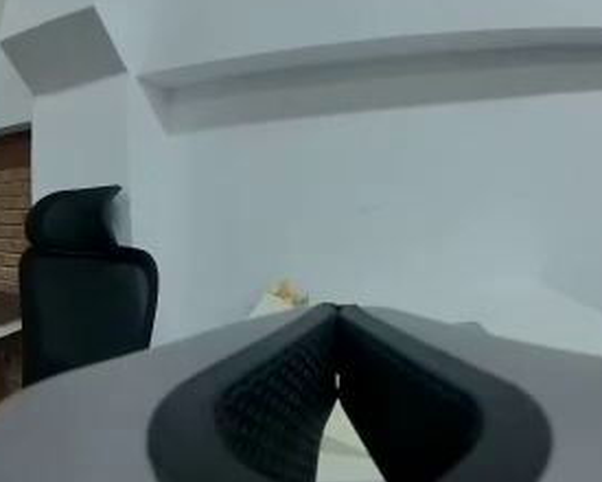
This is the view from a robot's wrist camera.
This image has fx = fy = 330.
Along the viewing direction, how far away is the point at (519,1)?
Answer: 60.5 cm
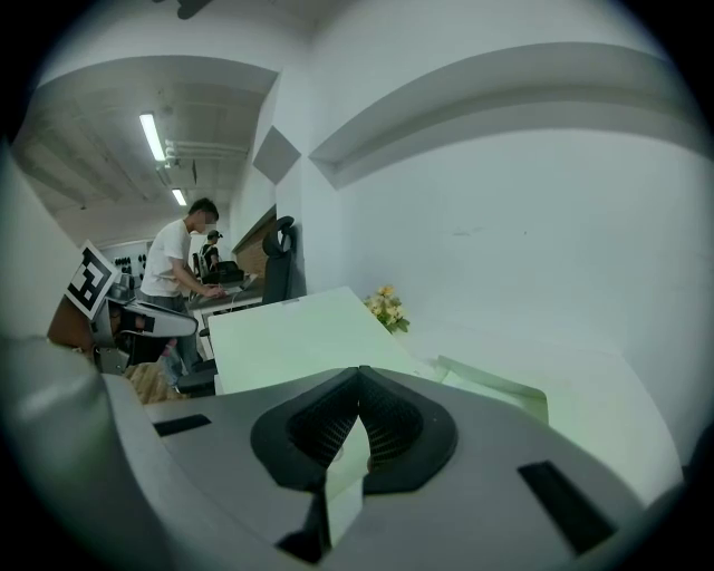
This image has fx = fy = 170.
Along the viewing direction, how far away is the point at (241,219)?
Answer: 243.6 cm
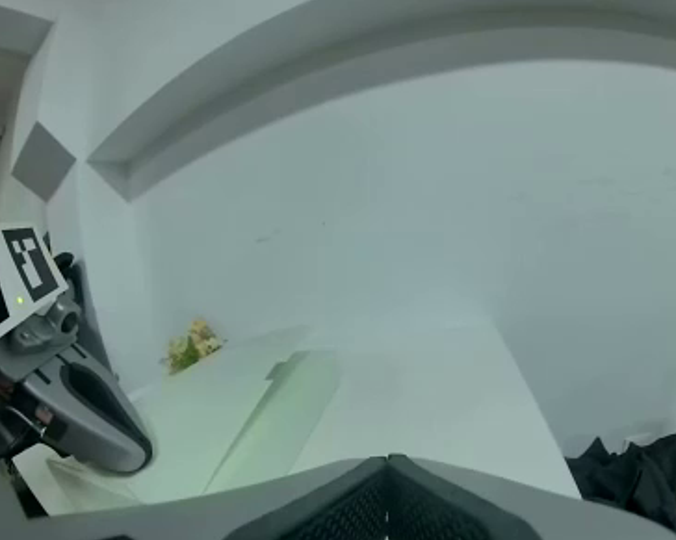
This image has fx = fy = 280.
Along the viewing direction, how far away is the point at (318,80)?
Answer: 64.7 cm
